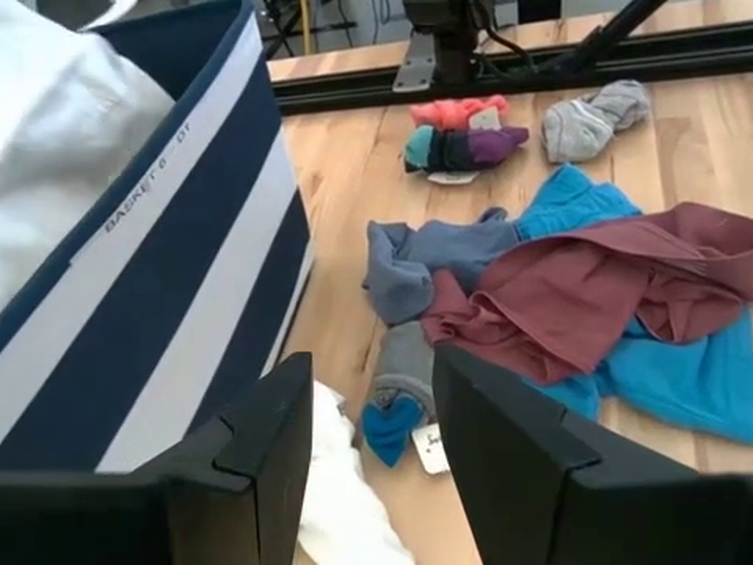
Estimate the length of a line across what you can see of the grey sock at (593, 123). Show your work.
True size ~ 10.9 cm
Endpoints: (545, 141), (648, 103)
Apparent size = sqrt((648 - 545)**2 + (141 - 103)**2) = 110 px
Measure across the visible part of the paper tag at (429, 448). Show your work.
True size ~ 3.4 cm
Endpoints: (424, 427), (436, 473)
Apparent size = sqrt((436 - 424)**2 + (473 - 427)**2) = 48 px
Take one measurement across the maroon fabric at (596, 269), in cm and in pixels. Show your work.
True size ~ 8.5 cm
Endpoints: (586, 229), (616, 340)
Apparent size = sqrt((616 - 586)**2 + (340 - 229)**2) = 115 px
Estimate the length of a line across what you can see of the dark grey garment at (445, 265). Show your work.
True size ~ 10.9 cm
Endpoints: (366, 275), (492, 260)
Apparent size = sqrt((492 - 366)**2 + (275 - 260)**2) = 127 px
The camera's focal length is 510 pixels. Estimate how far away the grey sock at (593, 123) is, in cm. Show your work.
Depth = focal length * true size / apparent size = 510 * 10.9 / 110 = 50.5 cm
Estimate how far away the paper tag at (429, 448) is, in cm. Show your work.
Depth = focal length * true size / apparent size = 510 * 3.4 / 48 = 36.1 cm
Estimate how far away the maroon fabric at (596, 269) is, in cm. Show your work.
Depth = focal length * true size / apparent size = 510 * 8.5 / 115 = 37.7 cm
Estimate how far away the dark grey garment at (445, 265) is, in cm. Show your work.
Depth = focal length * true size / apparent size = 510 * 10.9 / 127 = 43.8 cm
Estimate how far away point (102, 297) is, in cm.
26.0
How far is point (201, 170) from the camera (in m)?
0.33
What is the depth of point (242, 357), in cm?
40.6
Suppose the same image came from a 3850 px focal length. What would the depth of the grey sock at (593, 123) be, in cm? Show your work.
Depth = focal length * true size / apparent size = 3850 * 10.9 / 110 = 381.5 cm
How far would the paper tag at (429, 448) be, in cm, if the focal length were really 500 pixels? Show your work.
Depth = focal length * true size / apparent size = 500 * 3.4 / 48 = 35.4 cm
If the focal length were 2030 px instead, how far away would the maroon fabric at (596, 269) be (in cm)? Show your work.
Depth = focal length * true size / apparent size = 2030 * 8.5 / 115 = 150.0 cm
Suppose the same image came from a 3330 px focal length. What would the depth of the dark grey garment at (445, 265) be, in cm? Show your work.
Depth = focal length * true size / apparent size = 3330 * 10.9 / 127 = 285.8 cm
